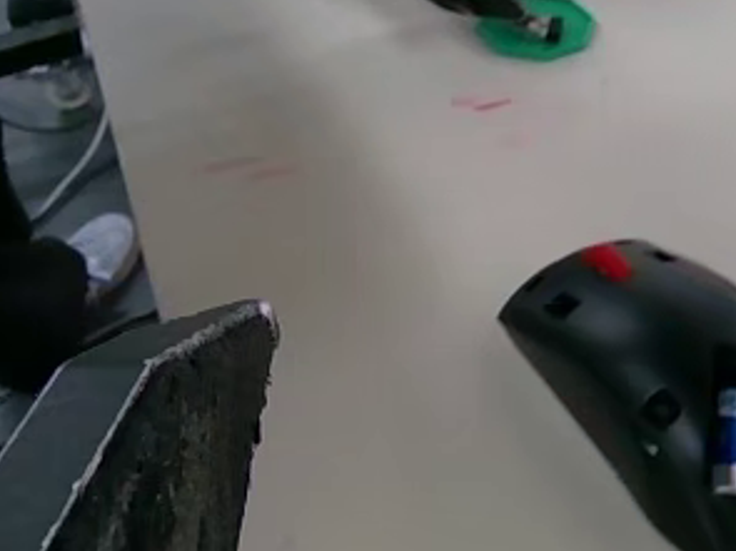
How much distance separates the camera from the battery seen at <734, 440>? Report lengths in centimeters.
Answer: 21.2cm
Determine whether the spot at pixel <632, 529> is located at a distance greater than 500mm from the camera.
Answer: No
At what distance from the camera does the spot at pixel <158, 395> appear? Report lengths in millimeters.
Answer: 77mm
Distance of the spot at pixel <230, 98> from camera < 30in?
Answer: Yes
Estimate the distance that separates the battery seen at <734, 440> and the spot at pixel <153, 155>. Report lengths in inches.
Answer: 9.1in
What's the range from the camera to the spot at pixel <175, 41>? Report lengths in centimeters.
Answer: 40.7cm
